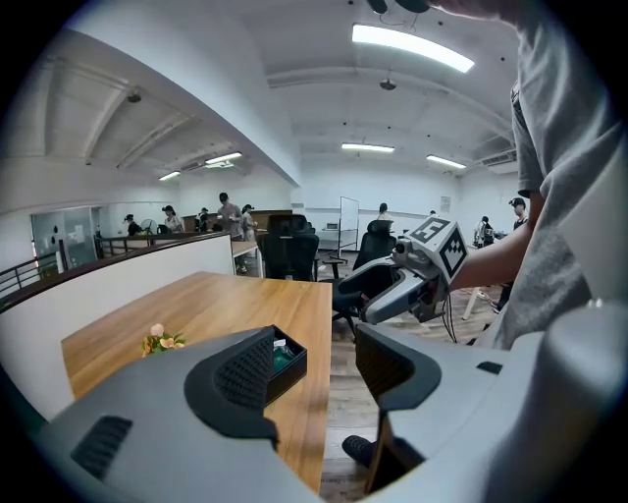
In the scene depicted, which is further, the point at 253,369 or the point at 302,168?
the point at 302,168

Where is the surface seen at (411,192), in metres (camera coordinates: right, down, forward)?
(3.189, -1.940, 4.111)

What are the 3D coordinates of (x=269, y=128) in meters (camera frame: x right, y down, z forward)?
(-0.752, -2.094, 2.020)

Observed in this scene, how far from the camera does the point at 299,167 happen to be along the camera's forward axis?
4.19 meters

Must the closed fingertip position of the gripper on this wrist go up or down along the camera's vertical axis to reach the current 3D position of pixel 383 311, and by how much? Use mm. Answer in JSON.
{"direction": "down", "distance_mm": 21}

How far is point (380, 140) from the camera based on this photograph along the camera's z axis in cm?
335.5

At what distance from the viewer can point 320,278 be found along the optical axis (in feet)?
9.68

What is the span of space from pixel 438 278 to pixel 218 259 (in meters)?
1.49

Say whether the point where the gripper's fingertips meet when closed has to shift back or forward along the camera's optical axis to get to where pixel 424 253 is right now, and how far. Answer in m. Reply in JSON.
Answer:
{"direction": "forward", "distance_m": 0.076}

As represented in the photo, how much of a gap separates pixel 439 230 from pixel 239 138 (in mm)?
2239

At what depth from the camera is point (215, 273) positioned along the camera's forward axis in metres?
0.97

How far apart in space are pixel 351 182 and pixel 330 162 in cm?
94.5

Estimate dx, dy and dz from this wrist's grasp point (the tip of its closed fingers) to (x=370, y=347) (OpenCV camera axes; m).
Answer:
(0.033, 0.016, -0.017)

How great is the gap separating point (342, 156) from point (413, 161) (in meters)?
2.31

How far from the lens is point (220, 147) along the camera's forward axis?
11.744 feet

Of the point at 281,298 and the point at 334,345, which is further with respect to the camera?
the point at 334,345

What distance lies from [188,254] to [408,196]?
546.4 cm

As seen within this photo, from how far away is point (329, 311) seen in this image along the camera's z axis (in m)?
0.60

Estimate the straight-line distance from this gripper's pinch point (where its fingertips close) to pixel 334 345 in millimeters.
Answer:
1451

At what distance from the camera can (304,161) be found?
4.39 metres

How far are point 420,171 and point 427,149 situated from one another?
0.83 metres

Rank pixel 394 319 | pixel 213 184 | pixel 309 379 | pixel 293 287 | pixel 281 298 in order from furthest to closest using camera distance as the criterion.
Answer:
pixel 213 184 > pixel 394 319 > pixel 293 287 > pixel 281 298 > pixel 309 379

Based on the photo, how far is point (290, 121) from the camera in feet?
9.50

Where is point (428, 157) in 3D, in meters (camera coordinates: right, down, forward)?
(2.899, -2.379, 2.805)

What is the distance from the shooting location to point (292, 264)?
1.31 m

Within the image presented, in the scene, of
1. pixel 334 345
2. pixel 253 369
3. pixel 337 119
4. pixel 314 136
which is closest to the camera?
pixel 253 369
